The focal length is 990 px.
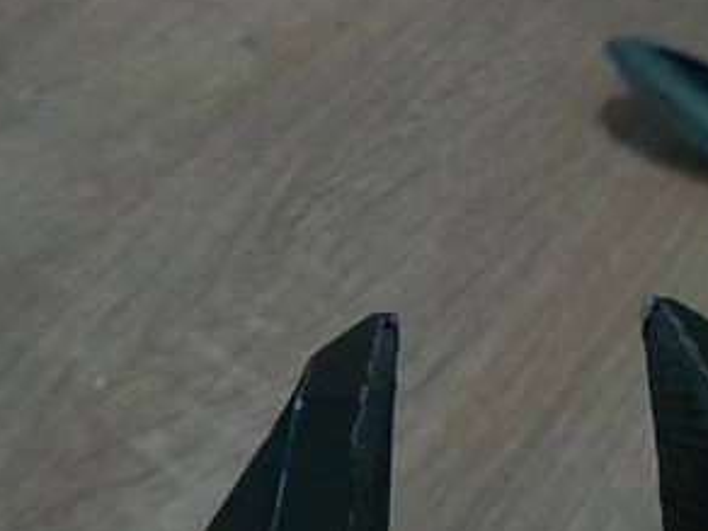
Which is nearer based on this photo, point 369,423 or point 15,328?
point 369,423

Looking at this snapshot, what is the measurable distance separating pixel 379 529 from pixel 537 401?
0.515ft

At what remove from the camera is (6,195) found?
0.866 ft

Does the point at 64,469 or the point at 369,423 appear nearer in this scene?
the point at 369,423

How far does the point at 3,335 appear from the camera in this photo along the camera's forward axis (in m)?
0.237

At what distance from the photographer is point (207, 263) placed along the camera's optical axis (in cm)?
25.4

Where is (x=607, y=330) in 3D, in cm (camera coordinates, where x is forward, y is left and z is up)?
(24.7, -6.5, -1.7)

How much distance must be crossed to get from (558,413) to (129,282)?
0.357 feet

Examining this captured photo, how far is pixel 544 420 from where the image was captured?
22.9 cm

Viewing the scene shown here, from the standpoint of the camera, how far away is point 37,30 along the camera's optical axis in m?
0.307

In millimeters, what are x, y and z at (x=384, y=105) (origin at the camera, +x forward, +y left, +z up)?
(295, -10, 48)

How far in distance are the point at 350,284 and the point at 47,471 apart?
3.24 inches

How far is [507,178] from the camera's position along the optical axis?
278mm

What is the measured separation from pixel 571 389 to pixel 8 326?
133mm

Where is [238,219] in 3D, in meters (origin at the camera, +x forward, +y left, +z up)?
(0.264, 0.030, 0.012)

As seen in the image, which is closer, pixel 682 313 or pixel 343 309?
pixel 682 313

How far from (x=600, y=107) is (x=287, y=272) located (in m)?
0.115

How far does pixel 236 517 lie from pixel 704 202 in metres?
0.228

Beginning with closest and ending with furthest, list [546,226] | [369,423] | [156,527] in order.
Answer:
[369,423] < [156,527] < [546,226]

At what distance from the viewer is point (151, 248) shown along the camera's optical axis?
0.838 feet

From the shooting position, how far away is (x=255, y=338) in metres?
0.240

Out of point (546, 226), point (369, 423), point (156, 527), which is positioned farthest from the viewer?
point (546, 226)

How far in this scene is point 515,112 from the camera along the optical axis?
0.972 ft
